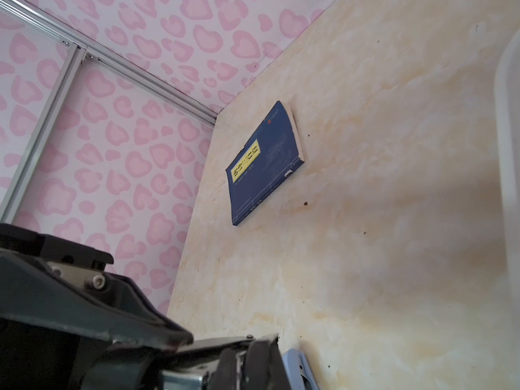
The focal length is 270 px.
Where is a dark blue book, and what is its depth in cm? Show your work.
Location: (269, 158)
Endpoints: (231, 210), (295, 125)
Span in pixels = √((295 - 231)² + (210 - 125)²) = 106 px
Actual span ≈ 18.8 cm
Distance = focal length × actual span / span in pixels = 270 × 18.8 / 106 = 47.9 cm
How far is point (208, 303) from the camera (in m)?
0.512
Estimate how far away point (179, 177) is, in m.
0.838
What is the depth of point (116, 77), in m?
0.764
